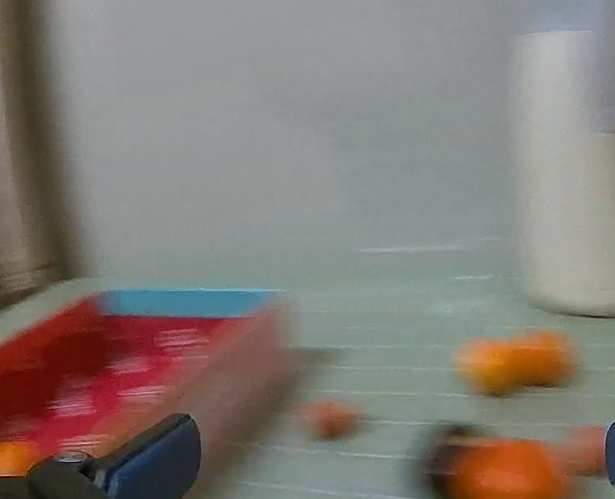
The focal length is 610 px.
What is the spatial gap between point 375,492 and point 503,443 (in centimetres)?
7.3

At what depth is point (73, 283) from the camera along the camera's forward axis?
0.765 m

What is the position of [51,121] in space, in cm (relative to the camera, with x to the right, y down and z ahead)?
(-35.8, -17.6, 79.2)

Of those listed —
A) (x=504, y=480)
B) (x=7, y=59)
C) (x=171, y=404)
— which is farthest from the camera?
(x=7, y=59)

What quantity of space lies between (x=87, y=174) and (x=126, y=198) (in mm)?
75

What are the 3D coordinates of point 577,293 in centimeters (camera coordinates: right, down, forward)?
(19.5, 3.2, 41.8)

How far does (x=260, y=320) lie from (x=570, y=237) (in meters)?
0.223

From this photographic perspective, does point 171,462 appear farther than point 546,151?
No

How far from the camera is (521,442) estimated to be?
0.750 ft

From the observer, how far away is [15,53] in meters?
0.756

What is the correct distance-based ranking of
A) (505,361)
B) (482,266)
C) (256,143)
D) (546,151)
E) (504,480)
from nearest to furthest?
1. (504,480)
2. (505,361)
3. (546,151)
4. (482,266)
5. (256,143)

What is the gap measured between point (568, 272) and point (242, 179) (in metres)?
0.383

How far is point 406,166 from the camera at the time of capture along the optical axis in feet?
1.976

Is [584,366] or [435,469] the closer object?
[435,469]

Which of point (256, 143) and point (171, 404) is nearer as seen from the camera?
point (171, 404)

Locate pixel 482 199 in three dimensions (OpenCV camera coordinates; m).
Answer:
(0.168, -0.049, 0.578)

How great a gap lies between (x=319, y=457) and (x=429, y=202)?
1.142ft

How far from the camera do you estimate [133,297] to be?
464 mm

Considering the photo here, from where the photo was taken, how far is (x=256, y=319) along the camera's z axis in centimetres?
37.8

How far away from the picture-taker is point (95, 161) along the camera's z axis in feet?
2.534

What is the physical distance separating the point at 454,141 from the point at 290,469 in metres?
0.378

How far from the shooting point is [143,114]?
0.721m

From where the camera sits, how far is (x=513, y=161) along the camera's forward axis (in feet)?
1.827
